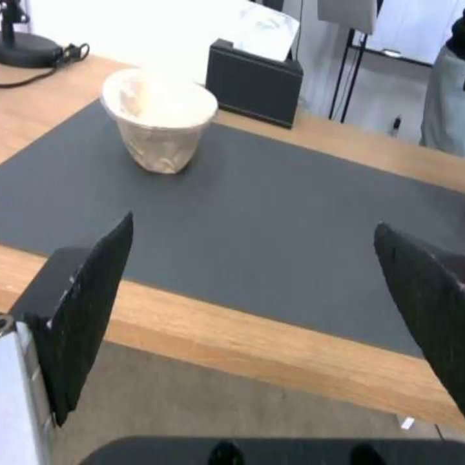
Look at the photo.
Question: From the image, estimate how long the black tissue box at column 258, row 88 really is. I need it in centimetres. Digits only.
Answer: 19.0

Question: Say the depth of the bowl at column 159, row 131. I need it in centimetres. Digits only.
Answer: 34.6

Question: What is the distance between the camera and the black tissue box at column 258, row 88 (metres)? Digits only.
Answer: 0.648

